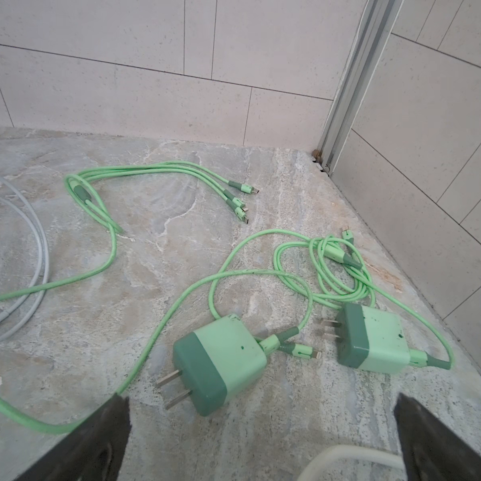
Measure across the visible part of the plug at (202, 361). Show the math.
Real size ≈ 4.3 cm
Endpoints: (184, 336), (230, 398)
Size in pixels = √((230 - 184)² + (398 - 336)²) = 77 px
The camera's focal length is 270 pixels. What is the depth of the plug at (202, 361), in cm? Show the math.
Distance from the camera = focal length · real size / size in pixels = 270 · 4.3 / 77 = 15.1 cm
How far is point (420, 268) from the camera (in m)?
0.350
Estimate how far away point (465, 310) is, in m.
0.301
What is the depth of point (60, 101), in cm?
34.9
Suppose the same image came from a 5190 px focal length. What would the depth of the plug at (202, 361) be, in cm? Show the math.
Distance from the camera = focal length · real size / size in pixels = 5190 · 4.3 / 77 = 289.8 cm
